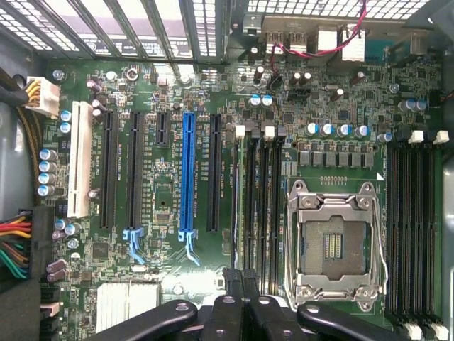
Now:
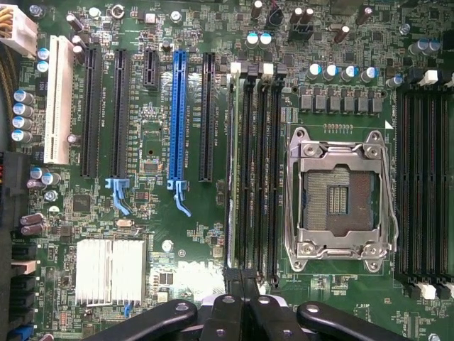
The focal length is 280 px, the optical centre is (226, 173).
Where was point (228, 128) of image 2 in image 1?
[233, 182]
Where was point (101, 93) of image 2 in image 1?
[117, 149]
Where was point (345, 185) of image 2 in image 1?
[339, 232]
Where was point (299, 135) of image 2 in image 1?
[297, 187]
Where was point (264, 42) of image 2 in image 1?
[266, 104]
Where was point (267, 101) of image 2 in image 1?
[268, 157]
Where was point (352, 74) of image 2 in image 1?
[346, 133]
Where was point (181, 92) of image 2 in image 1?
[191, 151]
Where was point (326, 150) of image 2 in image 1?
[322, 202]
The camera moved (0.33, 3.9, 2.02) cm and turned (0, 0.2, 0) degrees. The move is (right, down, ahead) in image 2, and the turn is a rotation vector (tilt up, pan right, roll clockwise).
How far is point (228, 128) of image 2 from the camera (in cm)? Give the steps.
Match in image 1: (233, 182)
Lens distortion: small
Without the rotation = (233, 182) rotated by (0, -0.2, 0) degrees = (232, 182)
Disparity in y = 182 − 128 = 54 px
Pixels from centre = 182 − 173 = 9 px
Depth = (focal length × move down − pixels from centre × move ahead) ÷ disparity = (280 × 3.9 − 9 × 2.02) ÷ 54 = (1092 − 18.18) ÷ 54 = 1073.82 ÷ 54 = 19.9 cm
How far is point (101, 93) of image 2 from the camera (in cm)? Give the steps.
Match in image 1: (117, 149)
Lens distortion: small
Without the rotation = (117, 149) rotated by (0, -0.2, 0) degrees = (116, 149)
Disparity in y = 149 − 93 = 56 px
Pixels from centre = 149 − 173 = -24 px
Depth = (focal length × move down − pixels from centre × move ahead) ÷ disparity = (280 × 3.9 − (-24) × 2.02) ÷ 56 = (1092 − (-48.48)) ÷ 56 = 1140.48 ÷ 56 = 20.4 cm
